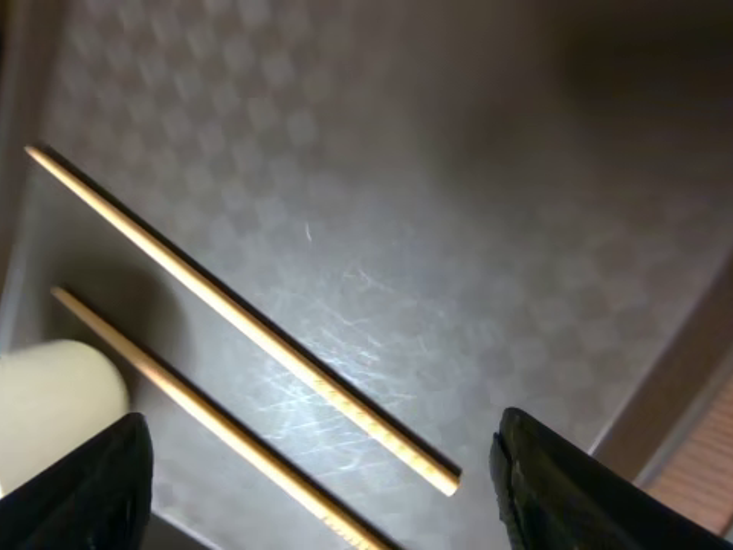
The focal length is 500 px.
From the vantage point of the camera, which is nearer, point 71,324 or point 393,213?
point 393,213

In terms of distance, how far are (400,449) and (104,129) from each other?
19.3 centimetres

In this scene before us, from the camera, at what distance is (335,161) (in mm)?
196

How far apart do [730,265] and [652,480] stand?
0.277 feet

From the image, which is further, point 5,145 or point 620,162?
point 5,145

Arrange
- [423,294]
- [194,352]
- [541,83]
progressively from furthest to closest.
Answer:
[194,352] → [423,294] → [541,83]

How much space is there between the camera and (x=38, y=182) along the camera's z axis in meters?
0.223

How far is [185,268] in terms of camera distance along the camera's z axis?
217 mm

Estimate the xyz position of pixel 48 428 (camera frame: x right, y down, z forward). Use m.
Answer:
(-0.125, 0.060, 0.181)

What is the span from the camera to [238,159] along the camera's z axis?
0.203m

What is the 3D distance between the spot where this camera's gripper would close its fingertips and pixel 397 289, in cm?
11.3

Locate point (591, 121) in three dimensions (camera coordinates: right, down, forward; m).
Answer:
(0.077, -0.053, 0.178)

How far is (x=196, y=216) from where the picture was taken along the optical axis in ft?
0.693

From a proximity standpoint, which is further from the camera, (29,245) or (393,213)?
(29,245)

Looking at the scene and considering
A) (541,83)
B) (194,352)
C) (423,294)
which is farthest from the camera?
(194,352)

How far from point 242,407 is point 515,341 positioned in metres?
0.123

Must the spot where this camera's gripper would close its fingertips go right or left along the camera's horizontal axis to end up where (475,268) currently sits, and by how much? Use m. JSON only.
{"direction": "right", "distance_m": 0.051}

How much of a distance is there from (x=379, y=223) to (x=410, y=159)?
0.027 m

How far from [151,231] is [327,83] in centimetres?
10.2

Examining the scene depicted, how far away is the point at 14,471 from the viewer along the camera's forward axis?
162mm

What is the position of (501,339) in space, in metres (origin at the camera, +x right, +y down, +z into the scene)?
(0.052, 0.025, 0.198)

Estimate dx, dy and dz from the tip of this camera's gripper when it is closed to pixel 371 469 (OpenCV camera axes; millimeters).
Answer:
(12, 51, 125)

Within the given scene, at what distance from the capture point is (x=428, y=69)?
183mm

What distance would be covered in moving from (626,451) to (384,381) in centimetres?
9.4

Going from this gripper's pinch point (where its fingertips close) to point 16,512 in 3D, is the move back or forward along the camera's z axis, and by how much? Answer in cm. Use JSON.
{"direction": "back", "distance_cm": 3.9}

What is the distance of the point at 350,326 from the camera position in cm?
20.8

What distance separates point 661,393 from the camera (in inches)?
7.52
